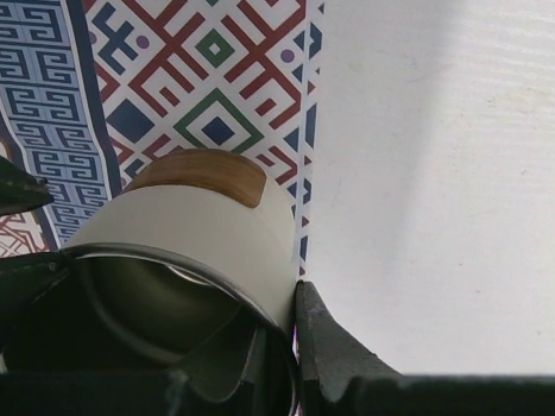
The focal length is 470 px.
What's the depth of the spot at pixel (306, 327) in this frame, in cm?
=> Maybe 9.9 centimetres.
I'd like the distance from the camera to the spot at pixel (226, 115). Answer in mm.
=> It's roughly 179 millimetres from the lens.
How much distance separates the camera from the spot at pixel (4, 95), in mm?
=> 189 millimetres from the camera.
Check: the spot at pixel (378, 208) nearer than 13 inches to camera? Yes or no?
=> yes
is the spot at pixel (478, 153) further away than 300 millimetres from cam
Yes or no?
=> no
